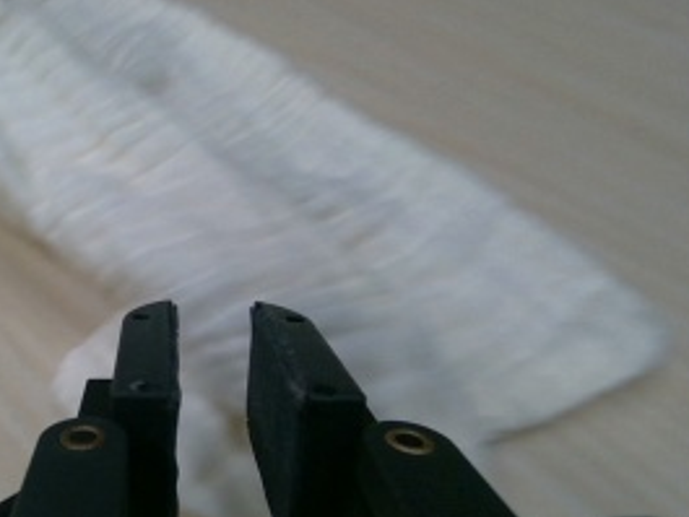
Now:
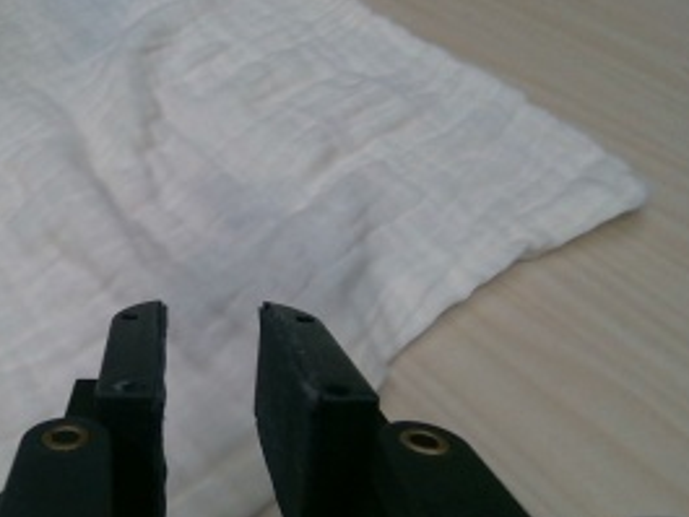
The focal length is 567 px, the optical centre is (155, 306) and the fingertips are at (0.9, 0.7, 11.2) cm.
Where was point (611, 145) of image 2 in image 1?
[618, 265]
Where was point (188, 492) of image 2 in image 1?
out of view
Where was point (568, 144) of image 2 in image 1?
[563, 267]
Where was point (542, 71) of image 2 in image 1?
[529, 159]
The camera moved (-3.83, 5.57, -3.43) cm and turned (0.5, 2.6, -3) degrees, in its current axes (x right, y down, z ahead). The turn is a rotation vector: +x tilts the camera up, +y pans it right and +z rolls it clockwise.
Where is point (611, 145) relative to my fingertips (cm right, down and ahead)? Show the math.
Same point in image 1: (618, 265)
Lens distortion: small
Without the rotation = (618, 265) rotated by (-0.5, -2.6, 3) degrees = (578, 294)
Shift in y = 294 - 145 = 149 px
Pixels from centre = 294 - 306 = -12 px
Depth = (focal length × move down - pixels from centre × move ahead) / shift = (567 × 5.57 - (-12) × (-3.43)) / 149 = (3158.19 - 41.16) / 149 = 3117.03 / 149 = 20.9 cm
Right of the camera ≈ 17.0 cm
Down from the camera ≈ -6.0 cm
Offset = (right, down, depth) - fingertips = (17.0, -6.0, 20.9) - (0.9, 0.7, 11.2) = (16.1, -6.7, 9.7) cm
Would closing now pinch that exact spot? no
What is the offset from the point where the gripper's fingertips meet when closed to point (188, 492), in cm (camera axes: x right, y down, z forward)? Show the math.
Same point in image 1: out of view, so can't triangulate
Estimated depth ≈ 13.9 cm
Right of the camera = (x - centre x) × depth / focal length = (188 - 155) × 13.9 / 567 = 0.8 cm
Down from the camera = (y - centre y) × depth / focal length = (492 - 306) × 13.9 / 567 = 4.6 cm
Offset = (right, down, depth) - fingertips = (0.8, 4.6, 13.9) - (0.9, 0.7, 11.2) = (-0.1, 3.9, 2.7) cm
Would closing now pinch that exact spot? no
